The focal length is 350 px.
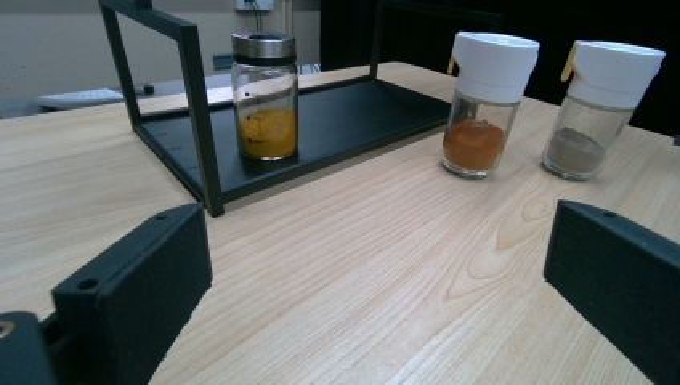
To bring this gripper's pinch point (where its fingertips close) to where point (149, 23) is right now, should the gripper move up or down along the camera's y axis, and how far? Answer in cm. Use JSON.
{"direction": "up", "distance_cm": 14.7}

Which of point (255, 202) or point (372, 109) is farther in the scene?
point (372, 109)

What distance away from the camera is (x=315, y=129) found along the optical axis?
496 millimetres

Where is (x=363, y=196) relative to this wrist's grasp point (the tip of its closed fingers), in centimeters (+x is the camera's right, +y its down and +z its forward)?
(1.6, -0.4, 26.3)

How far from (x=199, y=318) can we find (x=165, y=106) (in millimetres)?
418

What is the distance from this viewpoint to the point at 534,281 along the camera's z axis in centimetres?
28.6

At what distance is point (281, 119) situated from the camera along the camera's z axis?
0.394 metres

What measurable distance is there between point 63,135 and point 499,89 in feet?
1.746

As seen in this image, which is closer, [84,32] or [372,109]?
[372,109]

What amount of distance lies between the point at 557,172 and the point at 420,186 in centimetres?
19.4

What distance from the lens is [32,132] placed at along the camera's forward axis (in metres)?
0.444

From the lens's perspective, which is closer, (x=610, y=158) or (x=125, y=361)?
(x=125, y=361)

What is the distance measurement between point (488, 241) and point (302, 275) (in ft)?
0.583

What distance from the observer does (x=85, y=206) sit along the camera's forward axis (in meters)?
0.327

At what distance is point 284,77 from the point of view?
1.225ft

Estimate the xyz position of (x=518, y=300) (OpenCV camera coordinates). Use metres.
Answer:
(0.138, 0.083, 0.267)

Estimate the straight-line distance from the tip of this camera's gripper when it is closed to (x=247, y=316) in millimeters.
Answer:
163

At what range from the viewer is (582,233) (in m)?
0.084

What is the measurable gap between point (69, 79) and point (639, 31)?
1811 millimetres

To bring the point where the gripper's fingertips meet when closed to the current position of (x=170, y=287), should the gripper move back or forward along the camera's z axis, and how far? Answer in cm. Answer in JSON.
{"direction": "back", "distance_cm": 3.8}

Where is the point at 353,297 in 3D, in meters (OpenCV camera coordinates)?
(0.010, 0.077, 0.258)

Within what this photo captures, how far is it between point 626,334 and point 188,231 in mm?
100

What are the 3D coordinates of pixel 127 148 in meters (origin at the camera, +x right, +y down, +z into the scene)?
(-0.262, -0.055, 0.428)

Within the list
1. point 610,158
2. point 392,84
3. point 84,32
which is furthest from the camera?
point 84,32

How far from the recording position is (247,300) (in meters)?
0.249

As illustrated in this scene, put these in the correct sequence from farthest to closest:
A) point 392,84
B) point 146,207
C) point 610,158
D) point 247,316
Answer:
point 392,84 → point 610,158 → point 146,207 → point 247,316

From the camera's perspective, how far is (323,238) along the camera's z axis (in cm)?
31.3
